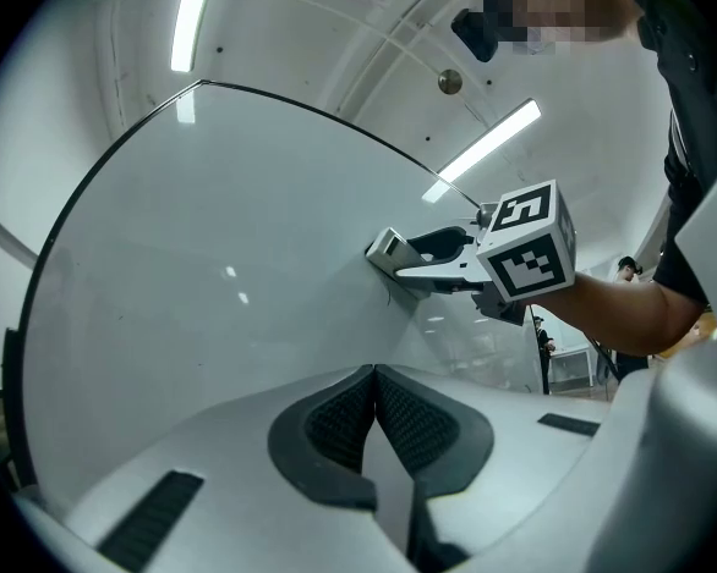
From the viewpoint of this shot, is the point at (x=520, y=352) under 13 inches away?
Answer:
no
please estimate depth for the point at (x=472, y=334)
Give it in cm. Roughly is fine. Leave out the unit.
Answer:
32
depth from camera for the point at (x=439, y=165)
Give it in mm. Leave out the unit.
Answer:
2347
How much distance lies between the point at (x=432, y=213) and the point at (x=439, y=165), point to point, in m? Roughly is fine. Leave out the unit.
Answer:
2.77
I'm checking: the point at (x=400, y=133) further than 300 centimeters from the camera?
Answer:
no
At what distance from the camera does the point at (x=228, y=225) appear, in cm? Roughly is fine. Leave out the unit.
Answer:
19
